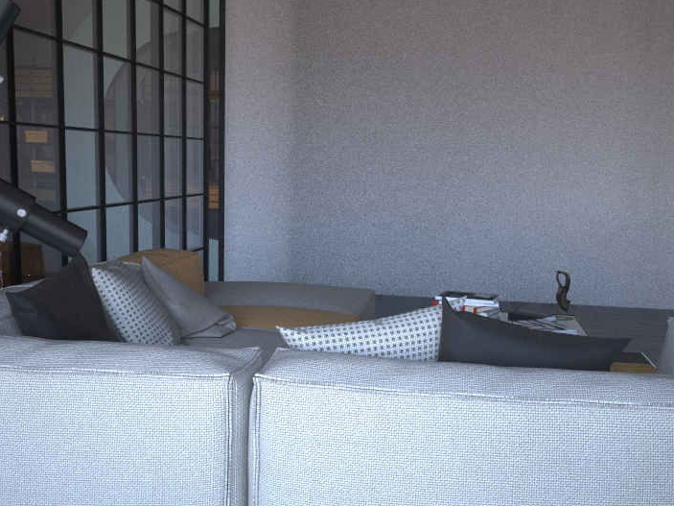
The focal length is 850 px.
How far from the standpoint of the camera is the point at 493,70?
6.66 metres

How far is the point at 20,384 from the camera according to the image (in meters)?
1.84

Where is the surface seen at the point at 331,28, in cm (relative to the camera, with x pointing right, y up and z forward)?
(-4, 176, 681)

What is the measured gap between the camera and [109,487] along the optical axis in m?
1.80

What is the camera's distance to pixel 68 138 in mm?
3952

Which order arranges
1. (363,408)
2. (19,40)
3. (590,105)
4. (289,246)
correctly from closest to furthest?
(363,408), (19,40), (590,105), (289,246)

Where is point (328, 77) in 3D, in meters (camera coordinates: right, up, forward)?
(-0.07, 1.39, 6.85)

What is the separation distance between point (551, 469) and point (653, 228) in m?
5.38

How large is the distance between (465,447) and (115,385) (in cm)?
75

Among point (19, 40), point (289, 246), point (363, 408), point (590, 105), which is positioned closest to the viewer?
point (363, 408)

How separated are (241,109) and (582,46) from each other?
8.92 ft

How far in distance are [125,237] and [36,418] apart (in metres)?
2.90

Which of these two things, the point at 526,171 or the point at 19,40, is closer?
the point at 19,40

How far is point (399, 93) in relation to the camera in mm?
6782

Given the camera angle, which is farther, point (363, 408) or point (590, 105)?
point (590, 105)

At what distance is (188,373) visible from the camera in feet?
5.92

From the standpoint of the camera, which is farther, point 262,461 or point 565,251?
point 565,251

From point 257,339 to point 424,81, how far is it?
4063mm

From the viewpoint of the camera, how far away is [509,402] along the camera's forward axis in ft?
5.60

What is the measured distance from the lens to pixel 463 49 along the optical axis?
21.9ft

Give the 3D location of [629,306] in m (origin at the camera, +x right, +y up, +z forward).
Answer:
(2.33, -0.43, 6.69)

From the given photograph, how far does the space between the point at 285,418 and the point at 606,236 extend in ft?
17.8

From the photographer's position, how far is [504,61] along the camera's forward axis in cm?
664
